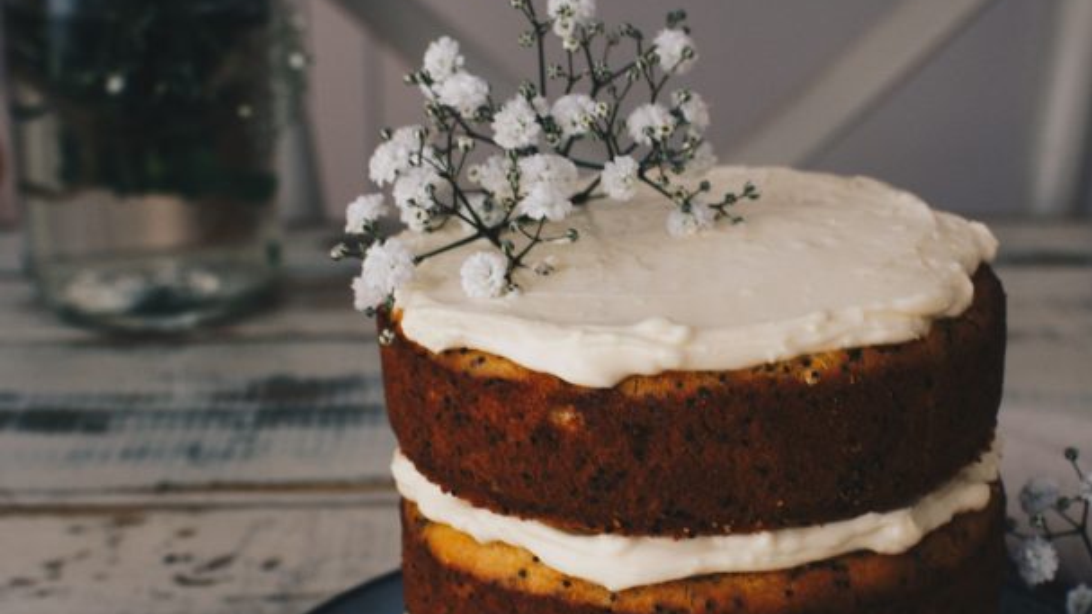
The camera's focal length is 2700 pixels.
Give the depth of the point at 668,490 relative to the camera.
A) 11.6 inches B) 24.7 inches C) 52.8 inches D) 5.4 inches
B)
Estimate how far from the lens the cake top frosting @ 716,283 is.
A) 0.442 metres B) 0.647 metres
B)
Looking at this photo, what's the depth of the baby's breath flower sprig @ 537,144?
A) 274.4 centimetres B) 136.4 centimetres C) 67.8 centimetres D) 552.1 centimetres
C)
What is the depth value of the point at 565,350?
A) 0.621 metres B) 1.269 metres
A)
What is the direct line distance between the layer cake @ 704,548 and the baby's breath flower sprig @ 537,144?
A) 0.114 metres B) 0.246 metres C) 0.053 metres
A)
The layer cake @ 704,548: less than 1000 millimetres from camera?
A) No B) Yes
B)
